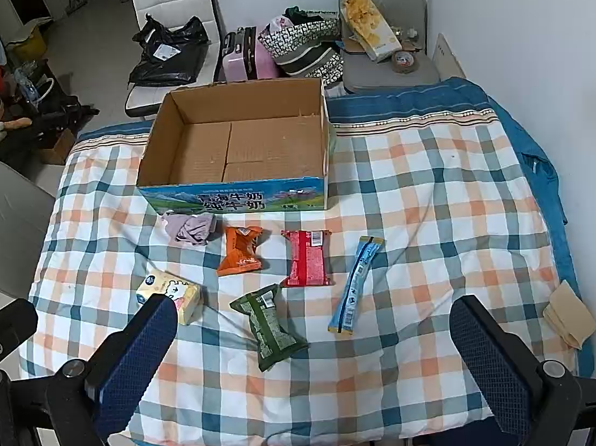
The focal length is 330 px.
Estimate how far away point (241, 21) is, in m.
1.431
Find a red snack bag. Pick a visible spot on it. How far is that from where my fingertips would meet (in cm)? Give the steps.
Where the fingertips would meet: pixel (314, 293), depth ~ 12.9 cm
Red snack bag: pixel (307, 243), depth ~ 55.7 cm
Ahead = object depth - fingertip depth = 55.7 - 12.9 = 42.8 cm
Right of the fingertips ~ -0.9 cm
Down from the fingertips ~ 3.5 cm
Total distance = sqrt(ahead**2 + right**2 + down**2) = sqrt(42.8**2 + (-0.9)**2 + 3.5**2) = 43.0 cm
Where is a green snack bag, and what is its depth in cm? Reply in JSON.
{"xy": [277, 345], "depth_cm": 46.7}
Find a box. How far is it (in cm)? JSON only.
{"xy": [238, 146], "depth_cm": 70.3}
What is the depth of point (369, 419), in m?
0.429
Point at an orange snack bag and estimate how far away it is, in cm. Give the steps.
Pixel: (241, 258)
Edge pixels: (239, 273), (240, 227)
Apparent size = sqrt((240 - 239)**2 + (273 - 227)**2) = 46 px
Physical size ~ 7.8 cm
Depth = focal length * physical size / apparent size = 330 * 7.8 / 46 = 56.0 cm
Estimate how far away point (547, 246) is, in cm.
54.4
